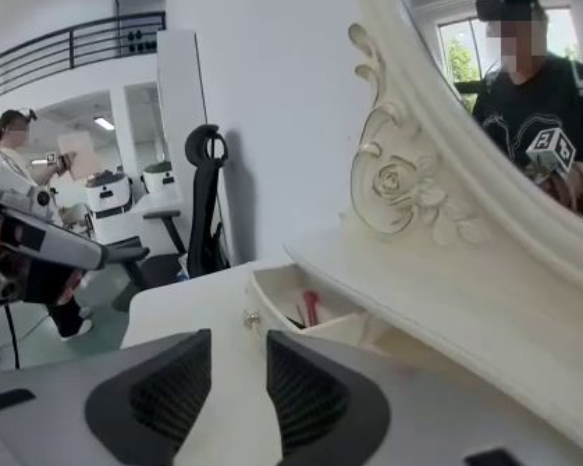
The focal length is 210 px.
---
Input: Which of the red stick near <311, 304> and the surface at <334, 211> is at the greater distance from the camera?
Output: I think the surface at <334, 211>.
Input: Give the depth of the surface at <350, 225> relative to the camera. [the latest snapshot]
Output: The camera is 38.0 centimeters from the surface at <350, 225>.
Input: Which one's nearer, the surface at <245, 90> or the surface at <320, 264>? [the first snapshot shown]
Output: The surface at <320, 264> is nearer.
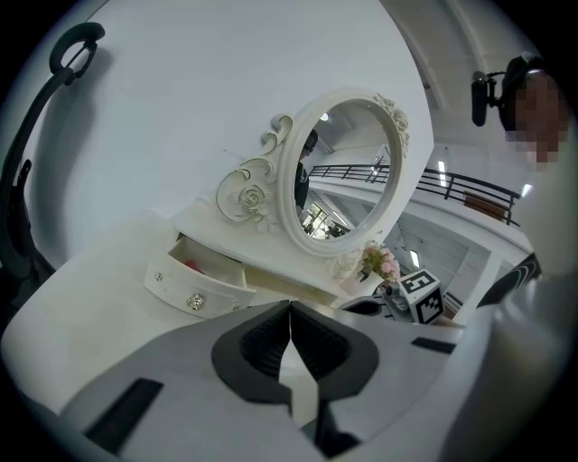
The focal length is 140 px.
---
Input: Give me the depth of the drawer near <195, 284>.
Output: Depth: 16.3 centimeters.
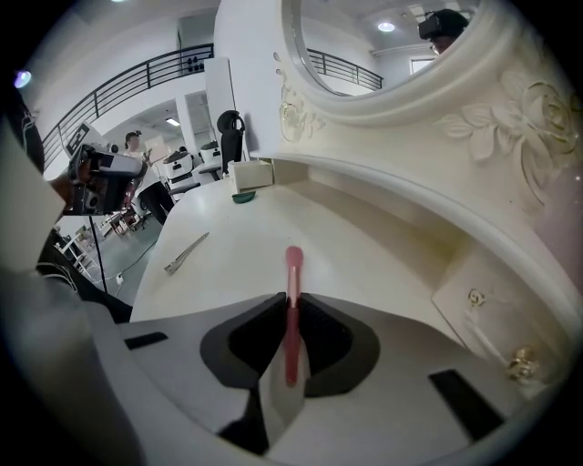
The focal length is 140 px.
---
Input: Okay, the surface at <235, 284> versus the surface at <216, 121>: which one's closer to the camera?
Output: The surface at <235, 284>.
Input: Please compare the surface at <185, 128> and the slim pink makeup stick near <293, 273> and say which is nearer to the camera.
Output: That's the slim pink makeup stick near <293, 273>.
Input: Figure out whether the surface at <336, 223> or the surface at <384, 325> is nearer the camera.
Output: The surface at <384, 325>, by the look of it.
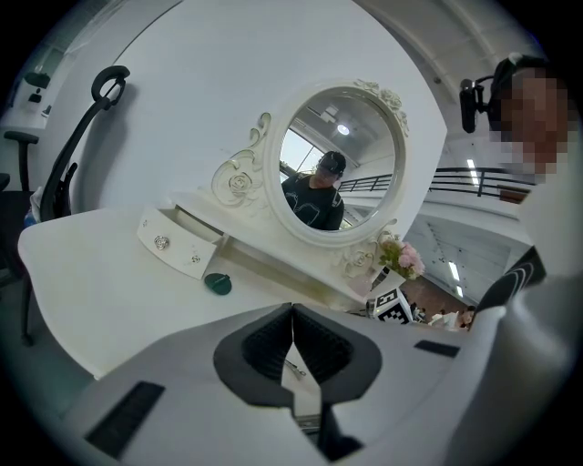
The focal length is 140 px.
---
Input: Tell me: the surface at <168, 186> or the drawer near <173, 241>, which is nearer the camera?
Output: The drawer near <173, 241>, it seems.
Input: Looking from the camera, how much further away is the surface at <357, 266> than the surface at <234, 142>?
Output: The surface at <357, 266> is farther by 11.1 centimeters.
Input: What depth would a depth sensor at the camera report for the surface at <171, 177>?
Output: The surface at <171, 177> sits about 37.1 centimeters away.
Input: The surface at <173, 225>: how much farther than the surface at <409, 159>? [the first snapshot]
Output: Depth difference is 93.0 centimeters.
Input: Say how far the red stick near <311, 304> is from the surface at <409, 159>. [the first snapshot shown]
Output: About 24.5 centimeters apart.
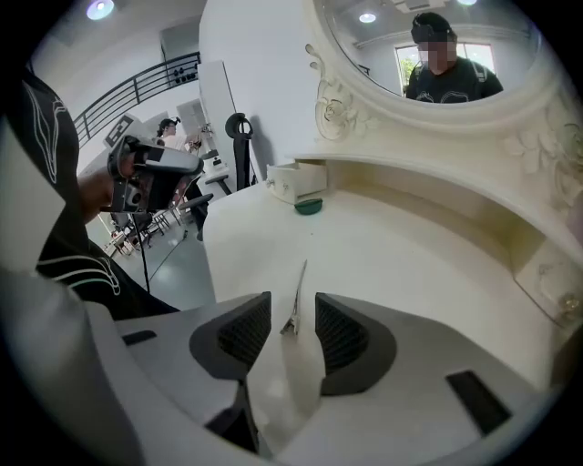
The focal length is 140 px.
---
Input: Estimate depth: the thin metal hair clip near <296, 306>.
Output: Its depth is about 12.3 centimeters.
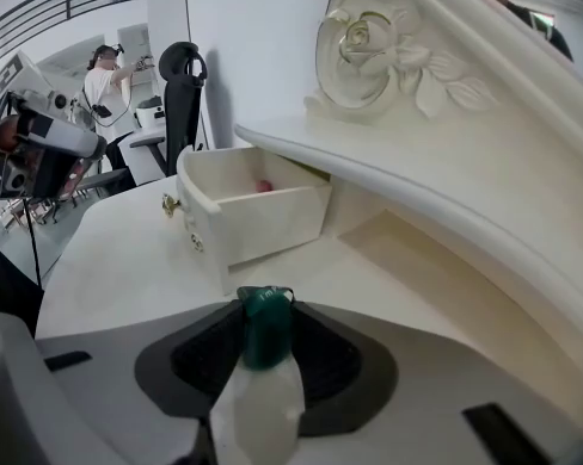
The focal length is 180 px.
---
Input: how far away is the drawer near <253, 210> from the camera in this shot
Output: About 11.5 centimeters from the camera.
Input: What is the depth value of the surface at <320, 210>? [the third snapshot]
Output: It's 23.5 centimeters away.
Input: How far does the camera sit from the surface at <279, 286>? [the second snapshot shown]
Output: Its depth is about 43.7 centimeters.
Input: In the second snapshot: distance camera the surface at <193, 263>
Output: Looks like 24.8 centimeters.
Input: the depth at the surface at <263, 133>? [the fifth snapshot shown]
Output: The camera is 81.0 centimeters from the surface at <263, 133>.
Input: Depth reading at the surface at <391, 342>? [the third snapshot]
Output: Its depth is about 8.1 centimeters.
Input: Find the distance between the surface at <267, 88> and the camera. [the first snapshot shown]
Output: 55.4 centimeters from the camera.
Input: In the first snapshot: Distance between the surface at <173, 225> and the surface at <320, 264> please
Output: That's roughly 120.6 centimeters.
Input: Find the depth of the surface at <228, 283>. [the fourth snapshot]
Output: 25.8 centimeters from the camera.
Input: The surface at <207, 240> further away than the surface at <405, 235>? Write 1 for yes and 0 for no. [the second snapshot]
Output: 0
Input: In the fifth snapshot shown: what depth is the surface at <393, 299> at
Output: The surface at <393, 299> sits about 10.6 centimeters away.
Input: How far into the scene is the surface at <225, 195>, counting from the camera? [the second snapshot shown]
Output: About 32.0 centimeters from the camera.
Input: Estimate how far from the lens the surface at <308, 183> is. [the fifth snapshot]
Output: It's about 30.1 centimeters away.
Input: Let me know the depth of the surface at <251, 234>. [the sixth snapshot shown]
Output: About 12.6 centimeters.
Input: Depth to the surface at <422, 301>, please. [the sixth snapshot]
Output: 13.2 centimeters from the camera.
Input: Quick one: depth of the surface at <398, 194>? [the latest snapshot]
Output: Close to 8.2 centimeters.
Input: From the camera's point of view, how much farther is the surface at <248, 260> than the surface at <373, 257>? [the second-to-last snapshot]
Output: Estimated 3.6 centimeters.
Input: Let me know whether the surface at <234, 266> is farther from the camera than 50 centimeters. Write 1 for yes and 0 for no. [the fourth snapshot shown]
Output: 0
